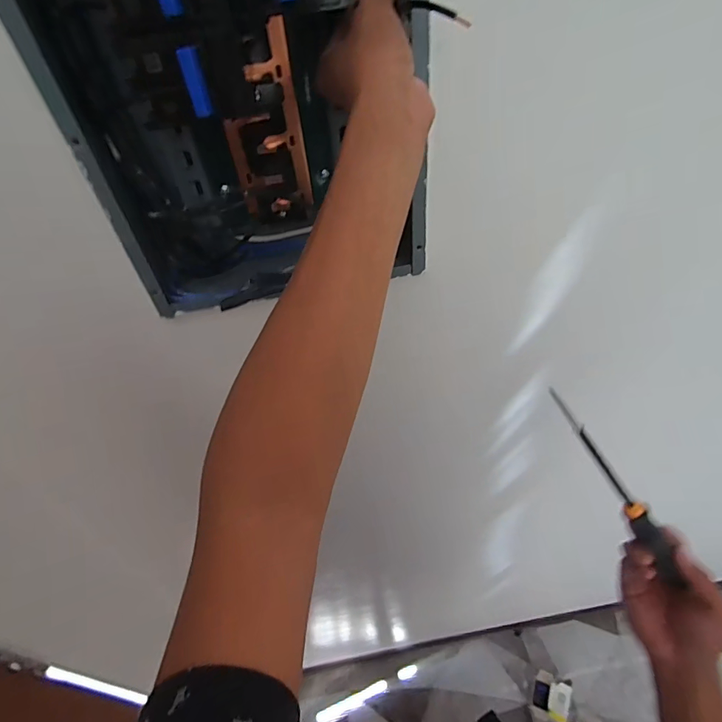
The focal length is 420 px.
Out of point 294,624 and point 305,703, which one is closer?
point 294,624

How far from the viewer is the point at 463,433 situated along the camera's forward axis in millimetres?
1483

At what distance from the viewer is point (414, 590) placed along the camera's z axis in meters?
1.60

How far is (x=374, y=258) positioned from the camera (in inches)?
10.11

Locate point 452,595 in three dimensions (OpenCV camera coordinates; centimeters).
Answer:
(34.2, 87.7, 157.5)

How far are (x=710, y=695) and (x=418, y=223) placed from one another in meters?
0.48

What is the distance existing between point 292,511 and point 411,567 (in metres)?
1.59

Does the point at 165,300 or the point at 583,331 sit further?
the point at 583,331

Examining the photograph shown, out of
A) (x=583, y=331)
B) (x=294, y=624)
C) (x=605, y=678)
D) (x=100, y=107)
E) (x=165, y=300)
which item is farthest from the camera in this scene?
(x=583, y=331)

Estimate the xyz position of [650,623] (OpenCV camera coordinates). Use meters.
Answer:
(0.281, 0.254, 0.407)

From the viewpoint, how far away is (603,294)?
197.8 centimetres

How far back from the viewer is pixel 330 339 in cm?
24.2

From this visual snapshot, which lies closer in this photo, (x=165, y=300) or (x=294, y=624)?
(x=294, y=624)

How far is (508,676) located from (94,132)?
185.6cm

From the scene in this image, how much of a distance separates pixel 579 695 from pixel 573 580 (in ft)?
1.20

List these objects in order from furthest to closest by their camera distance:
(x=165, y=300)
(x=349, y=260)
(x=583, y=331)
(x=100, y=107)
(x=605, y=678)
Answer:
(x=583, y=331)
(x=605, y=678)
(x=165, y=300)
(x=100, y=107)
(x=349, y=260)

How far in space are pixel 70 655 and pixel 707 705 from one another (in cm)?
73.1

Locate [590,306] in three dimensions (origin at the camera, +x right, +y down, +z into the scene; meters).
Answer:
(1.189, -0.286, 2.170)

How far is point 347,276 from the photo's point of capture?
245mm

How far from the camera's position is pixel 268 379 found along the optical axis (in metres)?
0.23

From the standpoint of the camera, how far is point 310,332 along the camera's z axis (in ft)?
0.79

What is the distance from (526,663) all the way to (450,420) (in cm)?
91.7

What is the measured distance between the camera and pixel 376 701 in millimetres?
1471
